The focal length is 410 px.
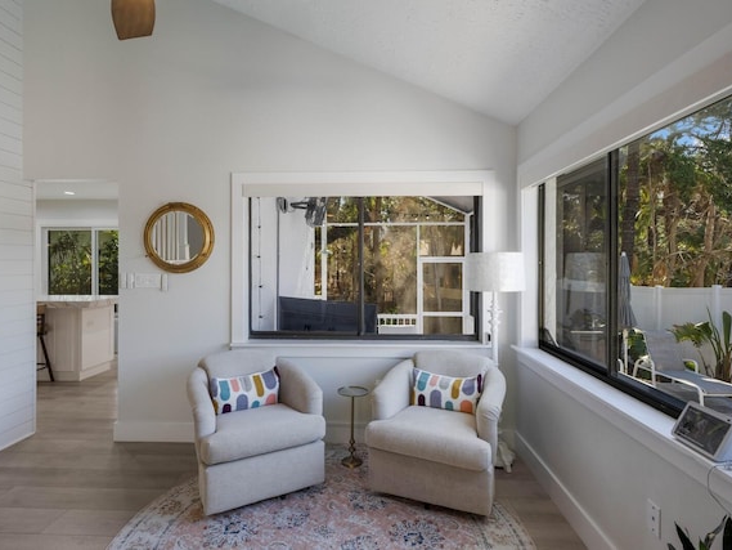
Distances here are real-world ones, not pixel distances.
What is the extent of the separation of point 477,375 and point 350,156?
1.83m

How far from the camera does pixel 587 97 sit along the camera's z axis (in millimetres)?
2161

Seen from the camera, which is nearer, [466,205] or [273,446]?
[273,446]

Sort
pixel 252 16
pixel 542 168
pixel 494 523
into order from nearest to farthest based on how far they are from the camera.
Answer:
pixel 494 523 < pixel 542 168 < pixel 252 16

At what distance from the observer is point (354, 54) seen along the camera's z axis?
3.04 m

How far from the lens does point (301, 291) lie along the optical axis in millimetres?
3650

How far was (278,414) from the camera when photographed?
2467mm

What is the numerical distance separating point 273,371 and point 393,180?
5.39 ft

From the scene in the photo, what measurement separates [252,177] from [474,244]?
5.95 ft

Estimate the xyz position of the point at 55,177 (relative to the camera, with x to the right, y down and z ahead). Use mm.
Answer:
(-2432, -767, 3139)

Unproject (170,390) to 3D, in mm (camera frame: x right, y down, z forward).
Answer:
(-1528, 902, 3151)

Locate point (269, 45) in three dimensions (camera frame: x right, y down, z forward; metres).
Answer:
(-0.75, -1.76, 3.13)

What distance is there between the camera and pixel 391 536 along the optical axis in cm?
206

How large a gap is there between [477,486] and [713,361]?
1.21 m

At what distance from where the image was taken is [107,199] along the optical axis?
20.4 feet

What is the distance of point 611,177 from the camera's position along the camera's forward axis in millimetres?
2146

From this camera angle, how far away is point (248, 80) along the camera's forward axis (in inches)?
123

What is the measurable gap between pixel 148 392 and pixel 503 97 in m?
3.39

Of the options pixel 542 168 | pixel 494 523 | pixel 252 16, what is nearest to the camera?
pixel 494 523

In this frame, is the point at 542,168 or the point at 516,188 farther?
the point at 516,188

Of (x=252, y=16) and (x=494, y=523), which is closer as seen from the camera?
(x=494, y=523)

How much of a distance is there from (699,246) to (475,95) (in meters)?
1.81

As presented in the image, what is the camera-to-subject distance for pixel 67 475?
258 cm
